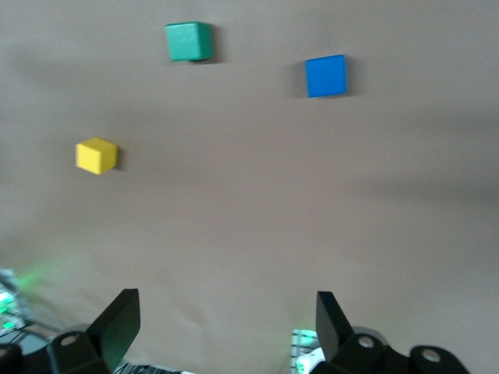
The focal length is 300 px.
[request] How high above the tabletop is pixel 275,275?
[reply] Roughly 0 cm.
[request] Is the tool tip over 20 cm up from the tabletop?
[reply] Yep.
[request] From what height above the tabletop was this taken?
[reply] Roughly 49 cm.
